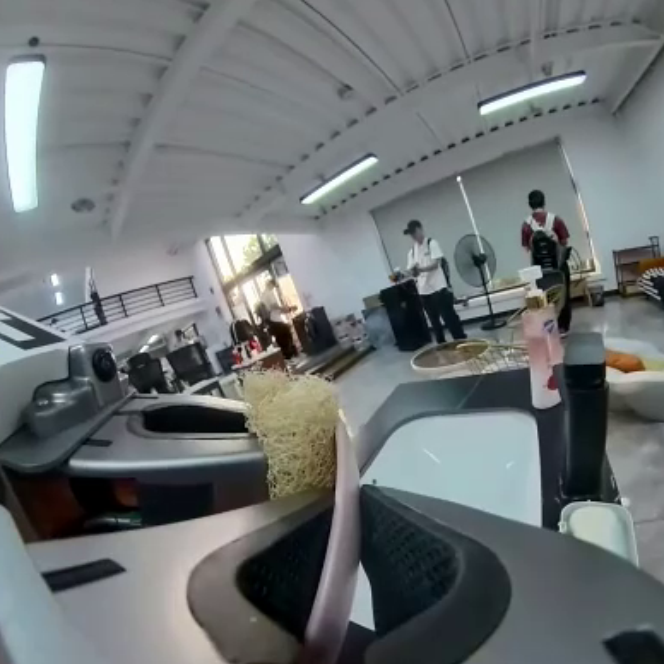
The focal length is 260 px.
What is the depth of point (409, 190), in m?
4.029
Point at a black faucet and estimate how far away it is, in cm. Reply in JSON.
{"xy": [584, 416], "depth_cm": 21.0}
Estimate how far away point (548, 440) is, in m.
0.355
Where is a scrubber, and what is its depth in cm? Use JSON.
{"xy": [295, 428], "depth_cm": 10.5}
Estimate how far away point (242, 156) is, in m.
2.190
